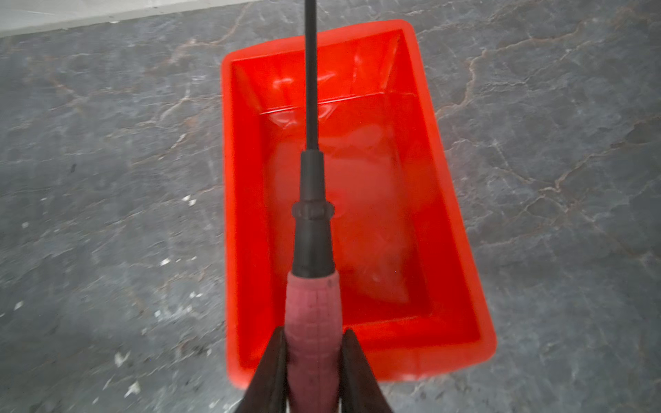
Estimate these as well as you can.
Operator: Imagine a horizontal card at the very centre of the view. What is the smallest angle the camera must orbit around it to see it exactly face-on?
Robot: Roughly 14 degrees
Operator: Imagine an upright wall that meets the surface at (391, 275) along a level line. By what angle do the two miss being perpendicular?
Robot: Roughly 0 degrees
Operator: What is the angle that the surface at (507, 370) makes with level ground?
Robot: Roughly 0 degrees
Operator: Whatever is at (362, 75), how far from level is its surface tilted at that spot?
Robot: Roughly 90 degrees
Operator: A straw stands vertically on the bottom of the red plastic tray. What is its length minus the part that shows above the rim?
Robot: Roughly 58 mm
